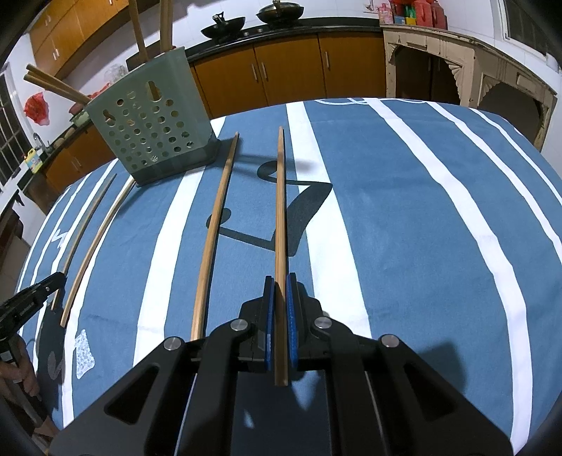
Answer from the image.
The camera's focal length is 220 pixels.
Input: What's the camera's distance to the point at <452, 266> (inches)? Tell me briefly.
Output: Along the camera's viewing axis, the point at <452, 266> is 4.4 inches out.
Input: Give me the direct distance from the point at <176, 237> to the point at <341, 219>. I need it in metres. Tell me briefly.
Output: The estimated distance from the point at <341, 219> to the point at <176, 237> is 0.139 metres.
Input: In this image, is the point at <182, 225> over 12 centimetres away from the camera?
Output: yes
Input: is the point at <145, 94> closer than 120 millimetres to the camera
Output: no
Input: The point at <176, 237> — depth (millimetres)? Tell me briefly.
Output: Looking through the camera, the point at <176, 237> is about 175 millimetres away.
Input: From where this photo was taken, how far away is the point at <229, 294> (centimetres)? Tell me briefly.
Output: The z-distance from the camera to the point at <229, 294> is 13.4 centimetres.
